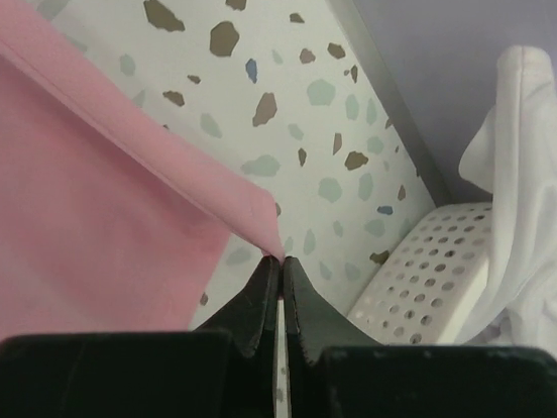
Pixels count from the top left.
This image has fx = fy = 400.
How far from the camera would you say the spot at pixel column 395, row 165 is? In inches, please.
11.0 inches

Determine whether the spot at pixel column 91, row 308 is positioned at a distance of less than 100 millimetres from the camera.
No

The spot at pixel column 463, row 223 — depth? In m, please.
0.252 metres

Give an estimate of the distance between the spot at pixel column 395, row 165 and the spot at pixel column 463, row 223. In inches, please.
2.4 inches

